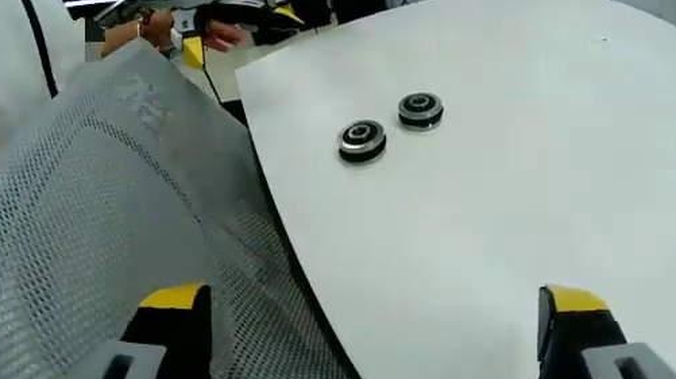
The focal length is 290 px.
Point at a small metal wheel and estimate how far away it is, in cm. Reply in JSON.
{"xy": [363, 138], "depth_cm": 25.1}
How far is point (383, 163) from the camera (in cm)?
24.9
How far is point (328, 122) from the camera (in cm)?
31.7
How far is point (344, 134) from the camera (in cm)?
26.1
